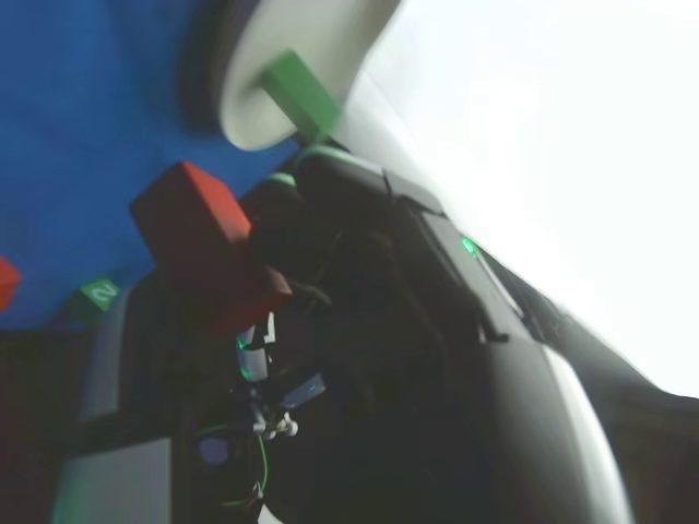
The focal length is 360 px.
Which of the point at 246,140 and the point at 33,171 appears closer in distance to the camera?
the point at 33,171

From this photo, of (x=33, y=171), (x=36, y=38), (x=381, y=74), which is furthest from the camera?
(x=381, y=74)

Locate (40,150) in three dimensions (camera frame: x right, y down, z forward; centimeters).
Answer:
(-17.4, -6.7, 18.3)

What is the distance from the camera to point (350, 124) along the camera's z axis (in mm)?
614

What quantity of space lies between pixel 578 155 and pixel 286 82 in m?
0.382

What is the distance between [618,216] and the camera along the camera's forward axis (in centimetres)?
50.2

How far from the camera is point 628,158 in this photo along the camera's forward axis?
0.440m

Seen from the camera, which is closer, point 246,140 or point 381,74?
point 246,140

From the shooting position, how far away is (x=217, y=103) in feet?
0.724

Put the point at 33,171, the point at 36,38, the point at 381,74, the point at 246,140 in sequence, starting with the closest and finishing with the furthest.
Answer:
the point at 36,38
the point at 33,171
the point at 246,140
the point at 381,74

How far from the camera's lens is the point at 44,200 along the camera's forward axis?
0.215 m

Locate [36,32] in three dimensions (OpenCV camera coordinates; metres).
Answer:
(-0.133, -0.098, 0.136)

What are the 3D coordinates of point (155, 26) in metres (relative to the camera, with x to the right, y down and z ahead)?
(-0.108, -0.125, 0.174)

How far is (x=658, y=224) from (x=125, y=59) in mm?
594

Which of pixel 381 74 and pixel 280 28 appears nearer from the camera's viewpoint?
pixel 280 28

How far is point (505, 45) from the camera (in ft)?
1.354

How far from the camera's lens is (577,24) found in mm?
366

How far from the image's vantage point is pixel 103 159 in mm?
225

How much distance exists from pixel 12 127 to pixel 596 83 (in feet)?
1.645

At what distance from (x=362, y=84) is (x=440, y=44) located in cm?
14.1

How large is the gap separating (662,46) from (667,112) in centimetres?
7.2

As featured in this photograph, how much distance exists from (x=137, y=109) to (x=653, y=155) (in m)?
0.520

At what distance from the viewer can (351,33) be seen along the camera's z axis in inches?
12.79
